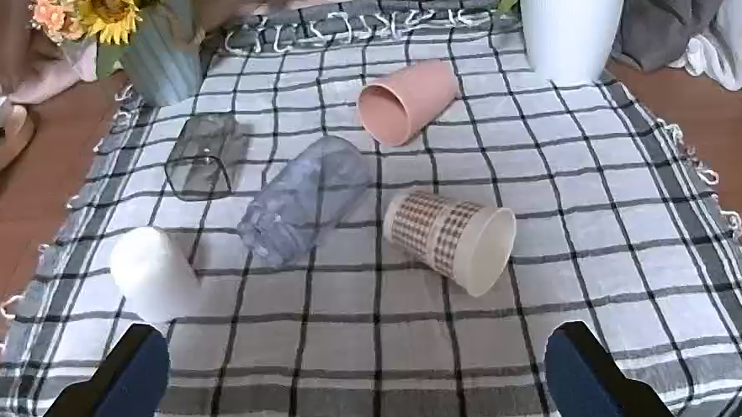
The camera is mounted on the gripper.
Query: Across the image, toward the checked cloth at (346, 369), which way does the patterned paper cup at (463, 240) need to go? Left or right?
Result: left
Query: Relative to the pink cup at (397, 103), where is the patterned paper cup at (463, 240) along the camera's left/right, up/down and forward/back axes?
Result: 3.3cm to the right / 13.0cm down / 19.1cm back
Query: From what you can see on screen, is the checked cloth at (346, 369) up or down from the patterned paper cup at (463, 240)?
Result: down
